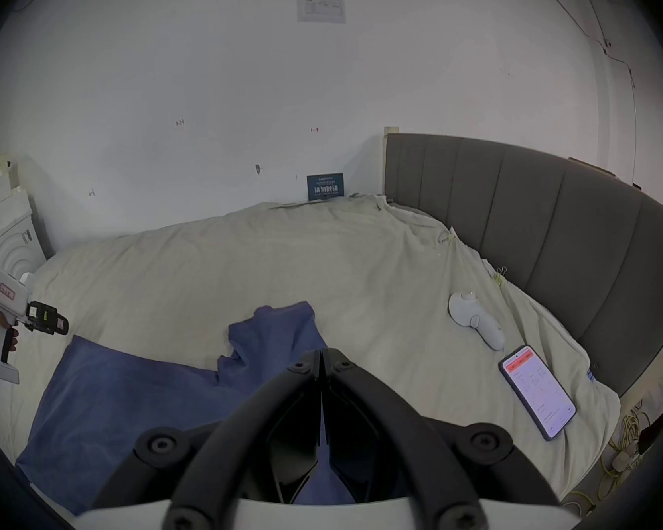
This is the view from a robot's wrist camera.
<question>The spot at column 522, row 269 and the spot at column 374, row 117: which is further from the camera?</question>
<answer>the spot at column 374, row 117</answer>
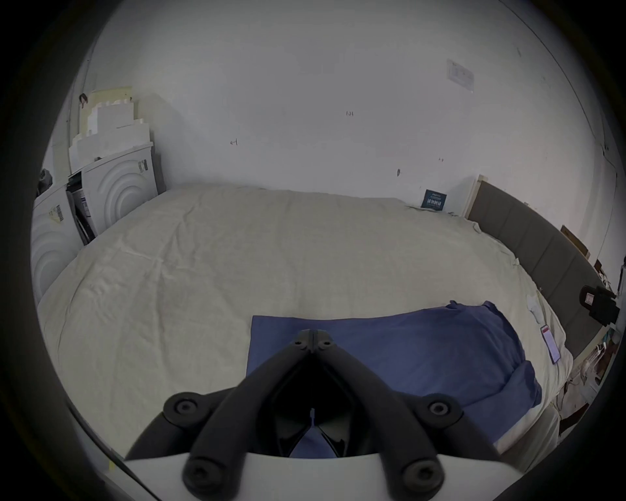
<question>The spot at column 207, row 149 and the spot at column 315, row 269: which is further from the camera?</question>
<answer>the spot at column 207, row 149</answer>
